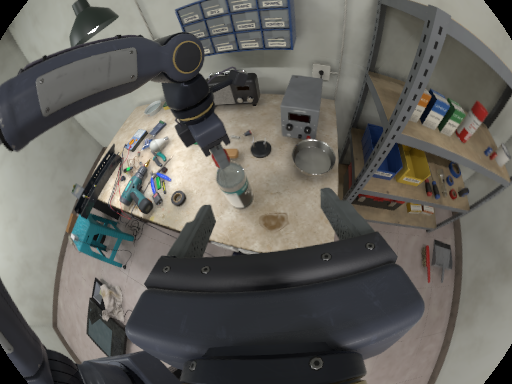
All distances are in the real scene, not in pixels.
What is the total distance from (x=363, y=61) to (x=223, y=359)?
0.905 m

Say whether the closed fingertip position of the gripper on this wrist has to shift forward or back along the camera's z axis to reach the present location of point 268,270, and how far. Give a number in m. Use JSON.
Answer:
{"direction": "back", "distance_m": 0.098}

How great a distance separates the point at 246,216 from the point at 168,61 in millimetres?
473

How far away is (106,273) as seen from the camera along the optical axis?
1.158 meters

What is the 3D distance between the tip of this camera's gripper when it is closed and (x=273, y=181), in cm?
43.9

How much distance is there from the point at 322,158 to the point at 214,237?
451 mm

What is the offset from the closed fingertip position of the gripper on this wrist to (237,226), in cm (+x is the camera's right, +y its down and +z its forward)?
(-6.7, 9.4, 38.3)

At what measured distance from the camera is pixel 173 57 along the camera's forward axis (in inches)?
5.60

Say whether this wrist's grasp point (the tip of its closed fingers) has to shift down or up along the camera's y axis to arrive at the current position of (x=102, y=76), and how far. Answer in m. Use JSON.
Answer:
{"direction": "up", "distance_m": 0.116}

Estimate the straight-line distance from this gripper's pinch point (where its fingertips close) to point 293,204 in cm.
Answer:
40.3

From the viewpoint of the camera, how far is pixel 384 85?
1.600ft

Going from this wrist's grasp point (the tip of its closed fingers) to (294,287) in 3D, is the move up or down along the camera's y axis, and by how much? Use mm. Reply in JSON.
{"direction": "down", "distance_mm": 21}

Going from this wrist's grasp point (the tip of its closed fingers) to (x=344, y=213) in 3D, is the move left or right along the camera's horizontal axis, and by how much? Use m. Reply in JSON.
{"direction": "right", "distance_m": 0.051}

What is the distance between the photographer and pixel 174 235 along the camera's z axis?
48.90 inches

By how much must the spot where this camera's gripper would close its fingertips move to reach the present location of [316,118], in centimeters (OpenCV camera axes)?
(18.8, -25.3, 36.7)

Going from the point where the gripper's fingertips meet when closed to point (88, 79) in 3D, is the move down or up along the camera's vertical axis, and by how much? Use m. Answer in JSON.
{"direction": "up", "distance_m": 0.110}

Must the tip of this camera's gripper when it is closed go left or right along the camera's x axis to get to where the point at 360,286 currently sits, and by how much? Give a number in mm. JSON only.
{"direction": "right", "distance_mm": 26}

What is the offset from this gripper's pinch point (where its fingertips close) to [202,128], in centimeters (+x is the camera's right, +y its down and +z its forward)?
(-8.6, -10.4, 7.6)

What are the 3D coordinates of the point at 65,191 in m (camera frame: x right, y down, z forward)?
(-2.446, -0.006, 1.365)

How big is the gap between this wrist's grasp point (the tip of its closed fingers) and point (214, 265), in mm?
97
